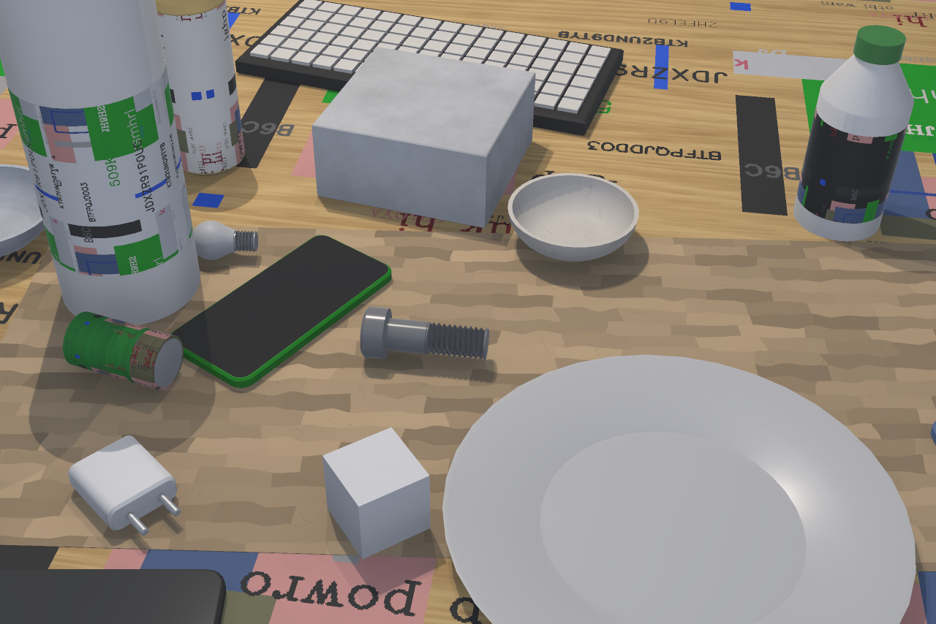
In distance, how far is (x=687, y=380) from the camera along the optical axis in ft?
2.280

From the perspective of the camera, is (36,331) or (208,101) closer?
(36,331)

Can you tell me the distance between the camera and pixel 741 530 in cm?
62.1

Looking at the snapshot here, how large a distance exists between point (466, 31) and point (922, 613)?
24.97 inches

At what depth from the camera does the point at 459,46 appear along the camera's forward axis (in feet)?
3.318

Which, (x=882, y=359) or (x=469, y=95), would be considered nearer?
(x=882, y=359)

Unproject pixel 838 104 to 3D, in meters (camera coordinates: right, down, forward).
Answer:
(0.240, -0.135, 0.775)

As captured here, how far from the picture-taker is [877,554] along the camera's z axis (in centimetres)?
59.7

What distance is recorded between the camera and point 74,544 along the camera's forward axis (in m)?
0.614

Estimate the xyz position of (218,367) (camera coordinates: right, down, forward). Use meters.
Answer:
(-0.148, 0.033, 0.708)

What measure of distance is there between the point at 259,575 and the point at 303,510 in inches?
1.82

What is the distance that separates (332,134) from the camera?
0.826 m

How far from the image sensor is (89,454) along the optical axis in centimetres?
66.3

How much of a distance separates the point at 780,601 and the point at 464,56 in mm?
570

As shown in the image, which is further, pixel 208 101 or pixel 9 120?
pixel 9 120

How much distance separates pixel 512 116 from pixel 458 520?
13.54 inches

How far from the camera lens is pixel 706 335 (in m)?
0.748
